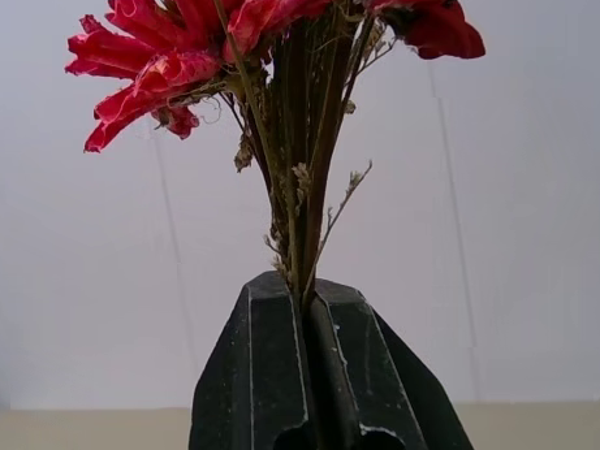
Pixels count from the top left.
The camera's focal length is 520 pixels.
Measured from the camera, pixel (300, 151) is 0.09m away.
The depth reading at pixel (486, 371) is 0.62m.
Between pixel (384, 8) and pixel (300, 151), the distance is 0.03m.
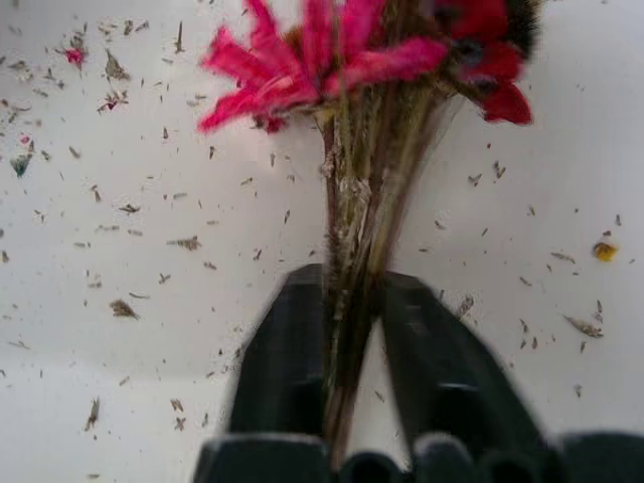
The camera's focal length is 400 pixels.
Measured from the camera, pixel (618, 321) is 0.12m away.
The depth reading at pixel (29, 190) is 0.11m.
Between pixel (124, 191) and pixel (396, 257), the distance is 0.08m.
